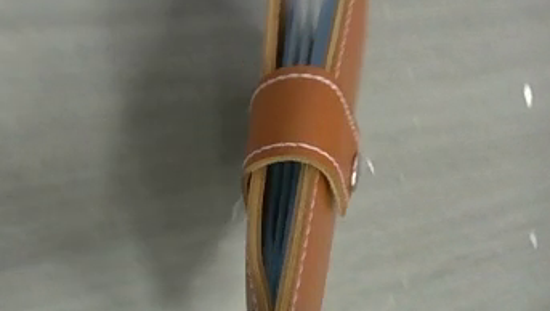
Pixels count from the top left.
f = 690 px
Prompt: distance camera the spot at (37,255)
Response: 200 mm or so.

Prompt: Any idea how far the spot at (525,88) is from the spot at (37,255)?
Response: Close to 197 mm.

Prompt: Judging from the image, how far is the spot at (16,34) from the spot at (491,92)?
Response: Just about 175 mm.

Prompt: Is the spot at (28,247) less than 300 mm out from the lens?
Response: Yes.

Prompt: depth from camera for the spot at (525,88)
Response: 284 mm from the camera.

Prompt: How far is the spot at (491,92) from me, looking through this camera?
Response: It's roughly 275 mm from the lens.

